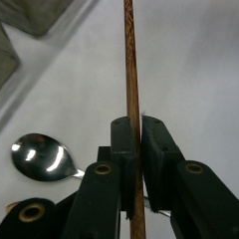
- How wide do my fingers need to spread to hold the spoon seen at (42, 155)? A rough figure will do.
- around 5 cm
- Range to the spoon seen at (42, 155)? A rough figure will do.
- around 17 cm
